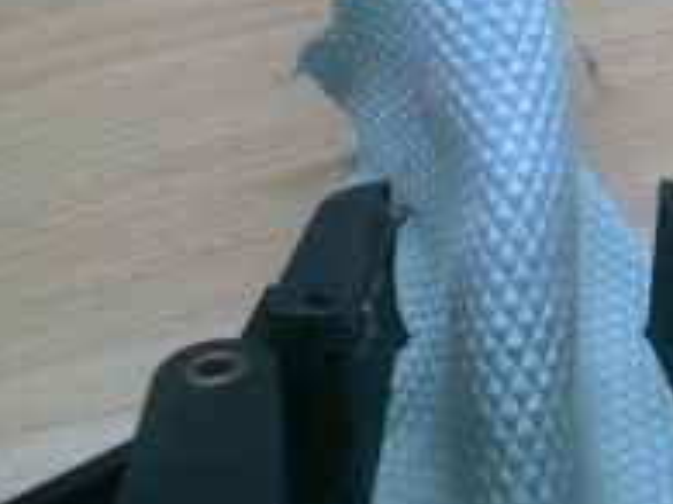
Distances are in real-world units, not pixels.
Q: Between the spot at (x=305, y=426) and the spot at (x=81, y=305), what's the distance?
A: 10.6 centimeters
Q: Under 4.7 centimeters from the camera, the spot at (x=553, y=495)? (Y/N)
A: N
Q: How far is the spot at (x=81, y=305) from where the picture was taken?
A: 17.0 centimeters
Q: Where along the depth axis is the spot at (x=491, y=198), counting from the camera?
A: 8.9 centimeters
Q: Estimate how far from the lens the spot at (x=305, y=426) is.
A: 7.7 centimeters
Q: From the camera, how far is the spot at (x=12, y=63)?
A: 20.3 centimeters
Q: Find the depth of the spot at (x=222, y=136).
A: 18.2 centimeters
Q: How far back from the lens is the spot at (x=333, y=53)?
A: 13.5 centimeters
